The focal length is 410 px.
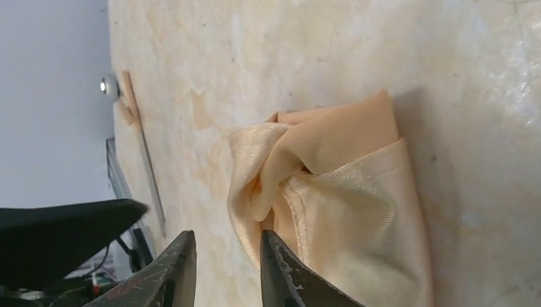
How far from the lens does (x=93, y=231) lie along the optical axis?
0.166 meters

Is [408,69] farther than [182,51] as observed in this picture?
No

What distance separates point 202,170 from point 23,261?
0.150m

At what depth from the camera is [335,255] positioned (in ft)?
0.449

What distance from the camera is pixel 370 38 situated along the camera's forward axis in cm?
14.1

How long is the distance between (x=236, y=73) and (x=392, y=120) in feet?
0.397

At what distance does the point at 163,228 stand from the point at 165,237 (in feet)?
0.037

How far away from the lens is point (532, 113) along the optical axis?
0.099 meters

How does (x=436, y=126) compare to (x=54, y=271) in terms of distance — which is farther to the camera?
(x=54, y=271)

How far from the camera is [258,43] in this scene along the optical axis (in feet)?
0.669

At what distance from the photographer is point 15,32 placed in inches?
20.93

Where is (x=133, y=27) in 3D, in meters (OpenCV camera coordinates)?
(-0.140, -0.128, 0.419)

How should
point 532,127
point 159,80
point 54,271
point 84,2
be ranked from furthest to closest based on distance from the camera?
point 84,2, point 159,80, point 54,271, point 532,127

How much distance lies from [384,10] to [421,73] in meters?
0.025

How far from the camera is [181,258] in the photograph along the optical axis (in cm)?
10.8

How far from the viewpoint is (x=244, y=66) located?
0.722ft

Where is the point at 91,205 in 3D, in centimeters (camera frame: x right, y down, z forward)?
(-7.2, 2.1, 16.0)

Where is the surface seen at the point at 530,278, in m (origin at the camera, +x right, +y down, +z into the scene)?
(0.063, 0.031, 0.103)

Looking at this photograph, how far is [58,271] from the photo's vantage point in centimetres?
17.7

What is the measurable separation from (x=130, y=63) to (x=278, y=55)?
1.024 feet

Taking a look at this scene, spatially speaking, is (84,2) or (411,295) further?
(84,2)

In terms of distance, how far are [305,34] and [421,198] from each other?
0.081m

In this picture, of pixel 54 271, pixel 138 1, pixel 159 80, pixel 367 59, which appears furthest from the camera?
pixel 138 1
